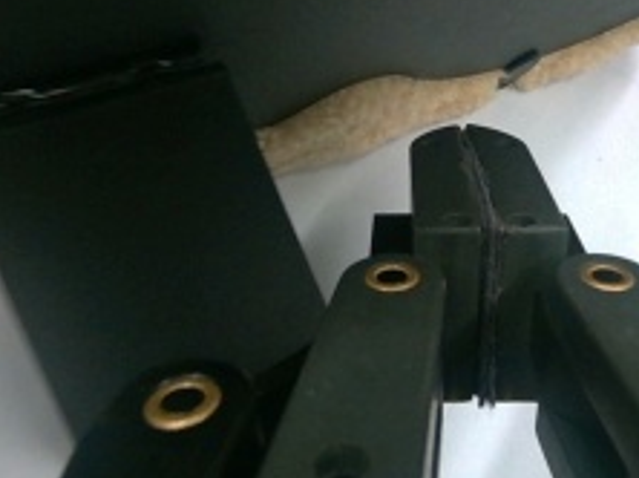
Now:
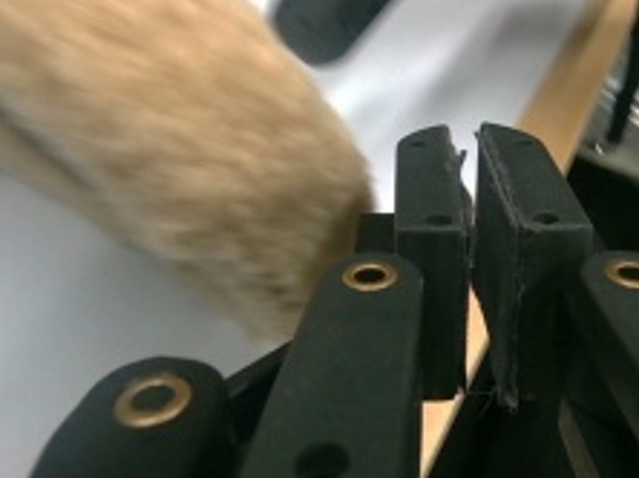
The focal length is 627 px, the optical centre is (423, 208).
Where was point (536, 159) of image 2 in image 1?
on the gripper
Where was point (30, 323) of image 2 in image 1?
out of view
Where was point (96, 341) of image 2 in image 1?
out of view
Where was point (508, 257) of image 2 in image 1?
on the gripper
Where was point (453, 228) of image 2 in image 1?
on the gripper
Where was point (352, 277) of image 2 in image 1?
on the gripper
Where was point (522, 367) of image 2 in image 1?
on the gripper
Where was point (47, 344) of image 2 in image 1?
out of view
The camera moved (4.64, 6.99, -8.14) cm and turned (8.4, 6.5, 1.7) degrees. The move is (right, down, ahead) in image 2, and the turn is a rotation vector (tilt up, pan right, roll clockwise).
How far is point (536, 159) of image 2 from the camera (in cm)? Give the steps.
Match in image 1: it moves with the camera, so can't triangulate
Estimated depth ≈ 10.2 cm
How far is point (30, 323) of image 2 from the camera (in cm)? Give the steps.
Match in image 1: out of view, so can't triangulate
Estimated depth ≈ 16.0 cm
